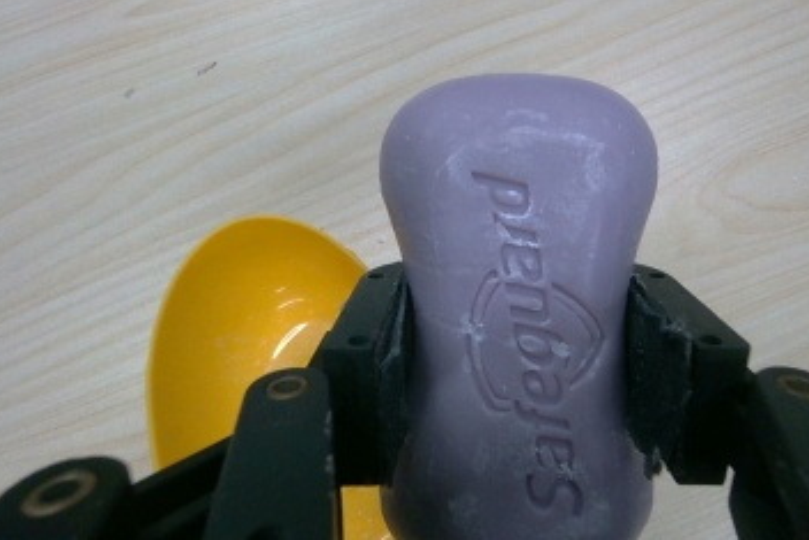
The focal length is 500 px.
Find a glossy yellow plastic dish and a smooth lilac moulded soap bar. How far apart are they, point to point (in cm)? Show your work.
Glossy yellow plastic dish: pixel (263, 286), depth ≈ 15.6 cm
Smooth lilac moulded soap bar: pixel (520, 155), depth ≈ 8.0 cm
Offset across the image ≈ 7.7 cm
Depth offset = 15.6 − 8.0 = 7.6 cm
Distance = √(offset across the image² + depth offset²) = √(7.7² + 7.6²) = 10.8 cm
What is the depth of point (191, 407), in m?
0.144
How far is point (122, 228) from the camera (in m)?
0.195
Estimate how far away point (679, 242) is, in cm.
20.6
